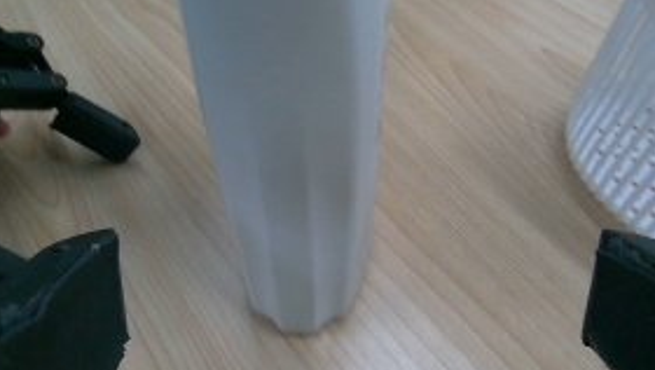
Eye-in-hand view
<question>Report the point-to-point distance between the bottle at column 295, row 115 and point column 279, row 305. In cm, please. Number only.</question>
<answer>9.4</answer>
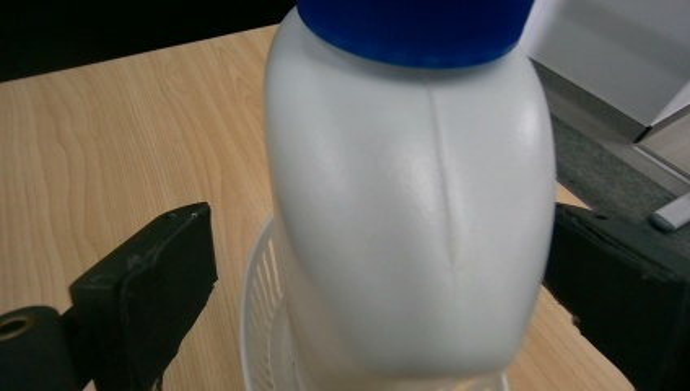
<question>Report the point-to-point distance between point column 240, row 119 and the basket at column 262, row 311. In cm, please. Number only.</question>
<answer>23.9</answer>
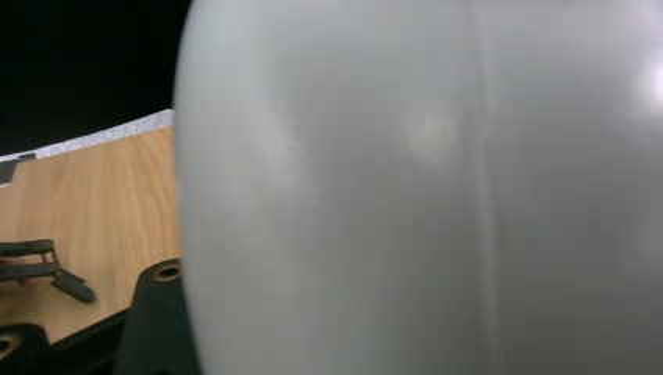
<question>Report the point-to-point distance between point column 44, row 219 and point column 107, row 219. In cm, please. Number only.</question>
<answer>7.6</answer>
